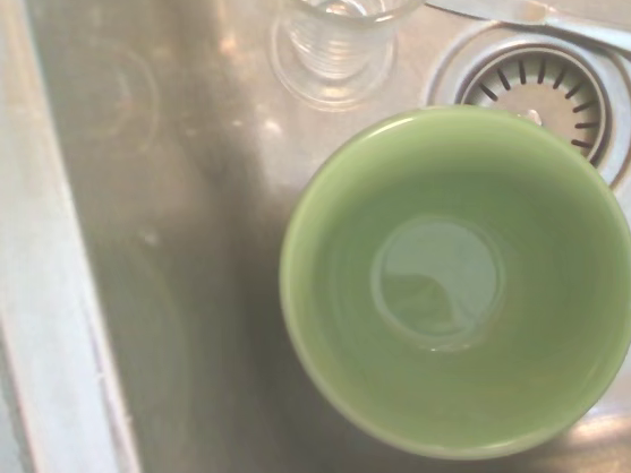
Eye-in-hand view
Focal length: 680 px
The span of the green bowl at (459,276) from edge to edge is 162 mm.
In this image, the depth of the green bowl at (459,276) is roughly 379 mm.
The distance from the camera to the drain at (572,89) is 387 mm.
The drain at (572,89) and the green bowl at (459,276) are 124 mm apart.
